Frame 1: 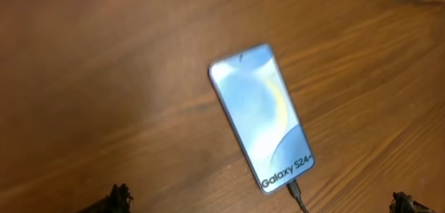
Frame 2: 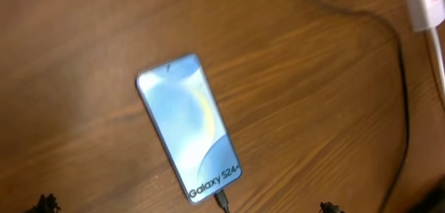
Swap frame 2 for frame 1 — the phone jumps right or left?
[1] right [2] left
[1]

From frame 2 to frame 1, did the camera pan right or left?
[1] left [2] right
[1]

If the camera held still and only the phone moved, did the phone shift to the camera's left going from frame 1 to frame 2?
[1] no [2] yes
[2]

